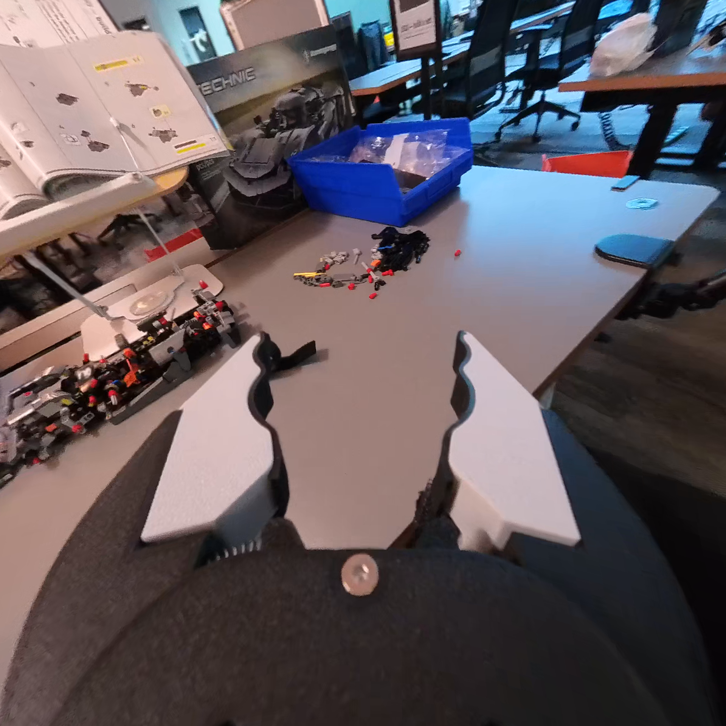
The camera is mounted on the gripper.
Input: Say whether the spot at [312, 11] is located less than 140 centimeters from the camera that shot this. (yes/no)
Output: yes
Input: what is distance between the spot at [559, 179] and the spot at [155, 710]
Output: 70.8 centimeters
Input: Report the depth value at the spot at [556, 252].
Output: 39.4 centimeters
